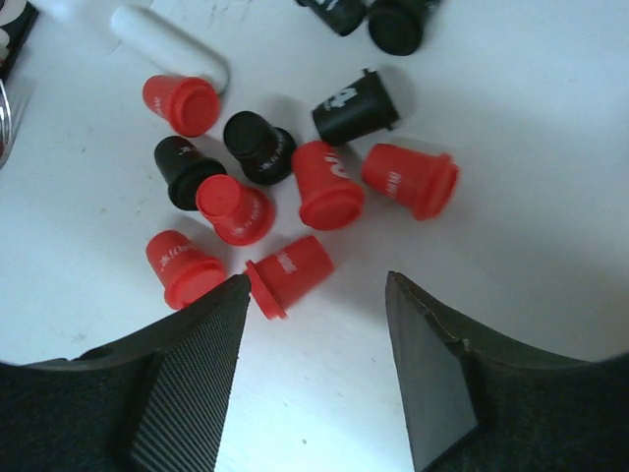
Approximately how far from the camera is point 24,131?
0.952ft

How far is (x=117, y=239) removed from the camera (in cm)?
25.4

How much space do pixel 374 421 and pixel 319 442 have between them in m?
0.032

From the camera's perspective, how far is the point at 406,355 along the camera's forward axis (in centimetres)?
12.1

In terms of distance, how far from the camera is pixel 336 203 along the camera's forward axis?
194 mm

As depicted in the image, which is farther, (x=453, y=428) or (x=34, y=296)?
(x=34, y=296)

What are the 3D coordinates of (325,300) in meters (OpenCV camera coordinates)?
(0.005, 0.035, 0.217)

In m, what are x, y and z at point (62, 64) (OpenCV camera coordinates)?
(-0.197, -0.134, 0.295)

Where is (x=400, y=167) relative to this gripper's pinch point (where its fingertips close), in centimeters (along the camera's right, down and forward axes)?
(4.7, -5.3, 4.4)

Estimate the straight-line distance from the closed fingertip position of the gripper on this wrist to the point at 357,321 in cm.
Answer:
7.3

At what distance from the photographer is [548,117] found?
20.9 cm

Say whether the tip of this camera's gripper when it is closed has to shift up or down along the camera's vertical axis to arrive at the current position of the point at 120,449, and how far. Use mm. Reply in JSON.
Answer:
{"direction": "down", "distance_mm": 17}

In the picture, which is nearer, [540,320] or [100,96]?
[540,320]

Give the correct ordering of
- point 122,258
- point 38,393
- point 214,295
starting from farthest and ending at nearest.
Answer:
point 122,258, point 214,295, point 38,393

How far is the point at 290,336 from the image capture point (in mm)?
218

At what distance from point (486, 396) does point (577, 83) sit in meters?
0.217

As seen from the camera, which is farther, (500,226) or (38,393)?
(500,226)

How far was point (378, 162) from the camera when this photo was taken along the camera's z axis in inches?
7.88

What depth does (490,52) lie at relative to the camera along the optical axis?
223 millimetres

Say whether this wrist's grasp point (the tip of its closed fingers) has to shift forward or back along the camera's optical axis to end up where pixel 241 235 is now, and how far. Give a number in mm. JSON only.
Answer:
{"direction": "forward", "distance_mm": 68}

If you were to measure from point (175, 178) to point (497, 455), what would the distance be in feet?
0.647

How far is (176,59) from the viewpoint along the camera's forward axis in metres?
0.254

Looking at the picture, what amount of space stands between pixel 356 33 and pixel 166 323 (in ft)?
0.724

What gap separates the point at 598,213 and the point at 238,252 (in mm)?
196

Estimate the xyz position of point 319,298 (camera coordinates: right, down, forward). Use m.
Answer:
(0.001, 0.034, 0.218)

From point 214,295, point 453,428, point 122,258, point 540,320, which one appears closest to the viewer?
point 453,428

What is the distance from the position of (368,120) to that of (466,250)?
3.43 inches
